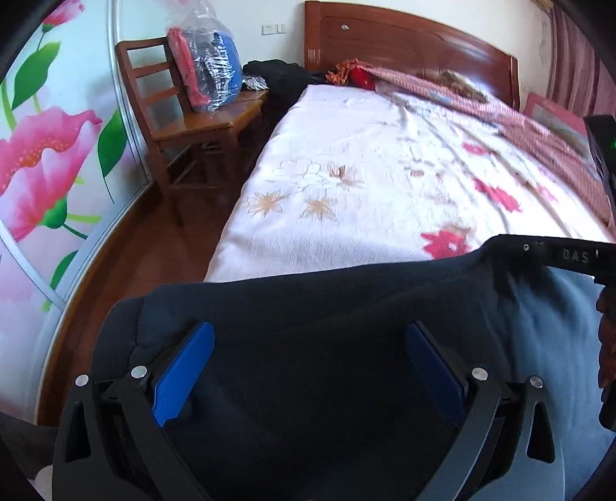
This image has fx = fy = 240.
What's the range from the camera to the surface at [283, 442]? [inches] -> Depth: 3.3 inches.
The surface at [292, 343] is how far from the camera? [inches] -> Maybe 4.4 inches.
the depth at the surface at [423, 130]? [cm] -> About 46.9 centimeters.
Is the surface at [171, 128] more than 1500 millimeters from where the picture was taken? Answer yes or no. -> No.
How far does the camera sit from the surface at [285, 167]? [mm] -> Close to 284 millimeters.
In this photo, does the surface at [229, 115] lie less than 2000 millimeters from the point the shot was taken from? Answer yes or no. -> Yes.
